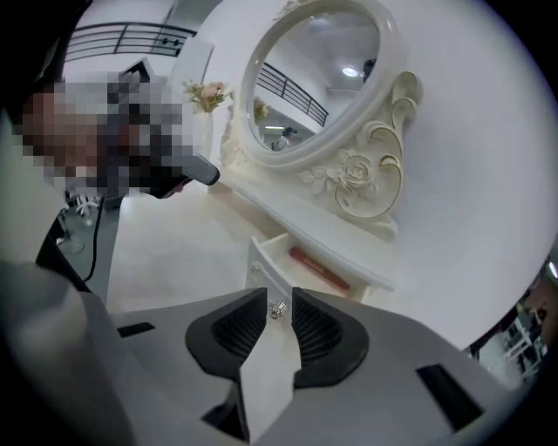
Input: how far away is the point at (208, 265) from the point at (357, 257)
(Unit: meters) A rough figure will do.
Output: About 0.24 meters
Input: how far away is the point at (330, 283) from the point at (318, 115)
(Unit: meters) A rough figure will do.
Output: About 5.52 meters
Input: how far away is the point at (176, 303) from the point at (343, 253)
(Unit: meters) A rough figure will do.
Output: About 0.24 meters
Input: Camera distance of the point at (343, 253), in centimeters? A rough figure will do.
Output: About 16 centimeters
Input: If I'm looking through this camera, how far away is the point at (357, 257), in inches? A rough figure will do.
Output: About 6 inches
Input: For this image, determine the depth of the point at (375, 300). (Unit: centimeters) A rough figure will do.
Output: About 21 centimeters
